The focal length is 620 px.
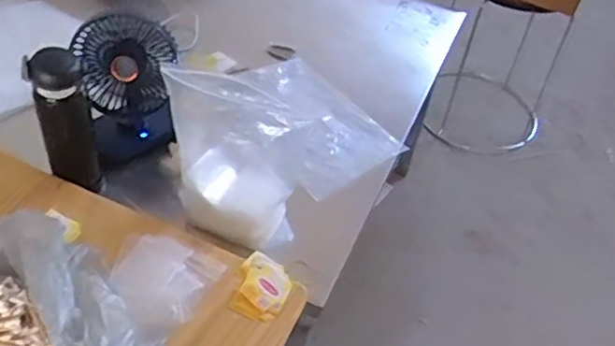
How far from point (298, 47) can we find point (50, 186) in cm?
87.5

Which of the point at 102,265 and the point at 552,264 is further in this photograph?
the point at 552,264

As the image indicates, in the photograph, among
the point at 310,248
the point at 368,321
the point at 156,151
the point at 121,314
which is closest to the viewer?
the point at 121,314

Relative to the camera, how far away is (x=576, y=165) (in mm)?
1789

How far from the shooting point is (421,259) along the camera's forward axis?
4.965 feet

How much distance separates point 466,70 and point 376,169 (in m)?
1.151

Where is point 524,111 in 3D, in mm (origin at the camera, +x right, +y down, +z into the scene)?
(727, -205, 2092)

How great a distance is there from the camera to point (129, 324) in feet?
2.221

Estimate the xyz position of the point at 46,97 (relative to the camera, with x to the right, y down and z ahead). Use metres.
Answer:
(-0.312, -0.090, 0.746)

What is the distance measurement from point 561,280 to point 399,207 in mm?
437

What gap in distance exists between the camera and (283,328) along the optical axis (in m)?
0.724

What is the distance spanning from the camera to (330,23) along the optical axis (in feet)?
4.875

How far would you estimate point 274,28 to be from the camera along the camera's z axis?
1572 millimetres

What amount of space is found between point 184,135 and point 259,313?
0.247 meters

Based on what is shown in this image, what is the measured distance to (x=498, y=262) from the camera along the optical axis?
1542 millimetres

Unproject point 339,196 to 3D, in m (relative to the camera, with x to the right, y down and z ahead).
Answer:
(0.049, 0.036, 0.941)

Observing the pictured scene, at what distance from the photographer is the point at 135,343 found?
0.665 meters

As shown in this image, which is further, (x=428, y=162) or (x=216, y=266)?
(x=428, y=162)

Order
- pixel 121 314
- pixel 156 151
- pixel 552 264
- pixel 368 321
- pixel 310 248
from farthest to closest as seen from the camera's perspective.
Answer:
1. pixel 552 264
2. pixel 368 321
3. pixel 156 151
4. pixel 310 248
5. pixel 121 314

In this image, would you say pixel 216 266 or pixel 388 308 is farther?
pixel 388 308

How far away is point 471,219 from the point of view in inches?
63.23

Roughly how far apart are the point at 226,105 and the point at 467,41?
127.7cm

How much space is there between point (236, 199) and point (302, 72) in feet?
1.298
